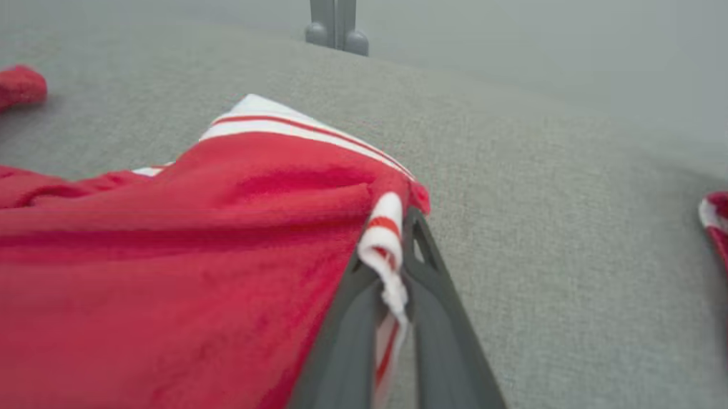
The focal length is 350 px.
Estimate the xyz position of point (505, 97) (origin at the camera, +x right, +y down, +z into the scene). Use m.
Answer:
(0.116, -0.088, 0.281)

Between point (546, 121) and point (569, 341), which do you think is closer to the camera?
point (569, 341)

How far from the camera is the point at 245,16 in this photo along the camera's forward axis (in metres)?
0.606

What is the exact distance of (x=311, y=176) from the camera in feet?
0.523

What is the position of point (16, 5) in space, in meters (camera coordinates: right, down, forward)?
(-0.317, -0.181, 0.306)

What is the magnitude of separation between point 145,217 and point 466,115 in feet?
0.686

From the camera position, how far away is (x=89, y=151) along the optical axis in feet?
0.648

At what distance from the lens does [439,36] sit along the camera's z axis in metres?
0.538

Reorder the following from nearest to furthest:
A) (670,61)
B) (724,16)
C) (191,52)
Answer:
(191,52) < (724,16) < (670,61)

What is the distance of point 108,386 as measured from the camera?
0.126 metres

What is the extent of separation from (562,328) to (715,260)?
0.119m

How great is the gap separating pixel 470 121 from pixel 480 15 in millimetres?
340

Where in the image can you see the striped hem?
[385, 247]

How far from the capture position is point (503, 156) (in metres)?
0.227

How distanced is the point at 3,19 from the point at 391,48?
46.7 cm

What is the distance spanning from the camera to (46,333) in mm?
132

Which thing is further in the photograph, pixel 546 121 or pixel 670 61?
pixel 670 61

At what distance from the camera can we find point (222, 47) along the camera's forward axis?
0.284 meters
